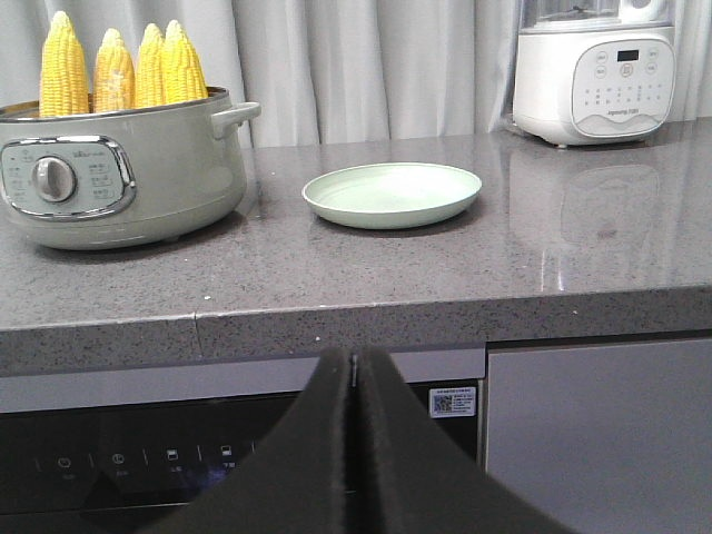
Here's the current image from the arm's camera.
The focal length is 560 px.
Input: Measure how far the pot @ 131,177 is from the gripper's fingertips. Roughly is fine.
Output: It measures 17 in.
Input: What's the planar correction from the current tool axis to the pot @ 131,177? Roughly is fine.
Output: The gripper should go 8 in left and 2 in down.
